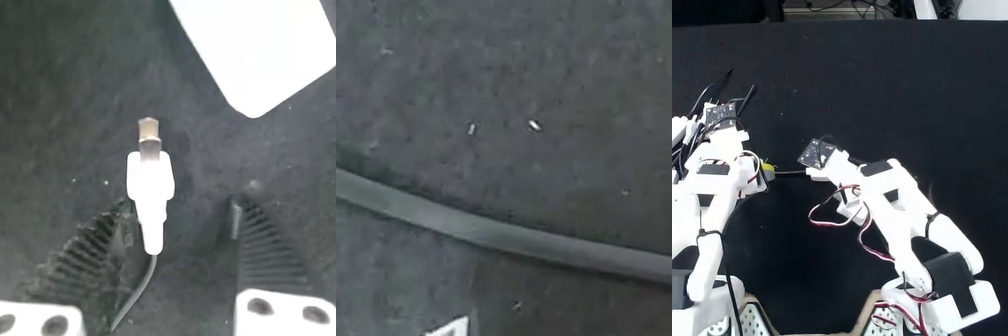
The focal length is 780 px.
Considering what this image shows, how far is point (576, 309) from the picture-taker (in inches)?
5.34

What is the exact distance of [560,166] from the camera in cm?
13.5

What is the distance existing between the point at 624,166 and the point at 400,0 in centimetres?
4.7

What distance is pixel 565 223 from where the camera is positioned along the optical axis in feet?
0.44

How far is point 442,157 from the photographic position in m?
0.13

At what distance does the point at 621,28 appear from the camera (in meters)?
0.14

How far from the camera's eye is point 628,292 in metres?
0.14

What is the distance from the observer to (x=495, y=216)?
5.30 inches

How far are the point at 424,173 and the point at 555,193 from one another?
2.3cm

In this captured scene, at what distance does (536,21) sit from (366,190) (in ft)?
0.13

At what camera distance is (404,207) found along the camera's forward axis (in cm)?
13.3

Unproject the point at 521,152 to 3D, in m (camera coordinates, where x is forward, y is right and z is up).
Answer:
(0.135, 0.003, 0.003)

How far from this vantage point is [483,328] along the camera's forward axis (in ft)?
0.44

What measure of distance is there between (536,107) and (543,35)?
0.040ft

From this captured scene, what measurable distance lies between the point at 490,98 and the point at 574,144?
16 mm

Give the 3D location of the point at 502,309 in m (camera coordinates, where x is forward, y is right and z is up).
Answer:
(0.135, 0.000, -0.025)

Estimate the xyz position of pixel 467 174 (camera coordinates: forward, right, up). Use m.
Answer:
(0.134, -0.006, -0.001)

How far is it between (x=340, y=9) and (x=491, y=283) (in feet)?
0.17
